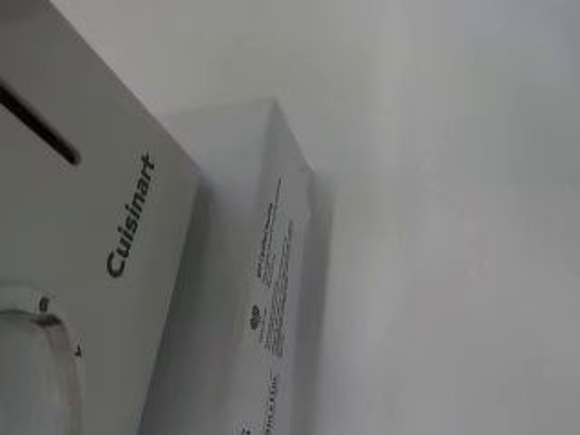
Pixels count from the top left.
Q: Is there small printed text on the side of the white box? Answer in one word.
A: Yes
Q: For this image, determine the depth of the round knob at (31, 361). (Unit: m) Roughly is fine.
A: 0.12 m
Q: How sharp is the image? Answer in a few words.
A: Somewhat blurry and low-resolution.
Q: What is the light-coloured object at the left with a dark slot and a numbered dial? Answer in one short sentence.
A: It is a Cuisinart kitchen appliance that looks like a toaster.
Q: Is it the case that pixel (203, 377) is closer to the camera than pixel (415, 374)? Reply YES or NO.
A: YES
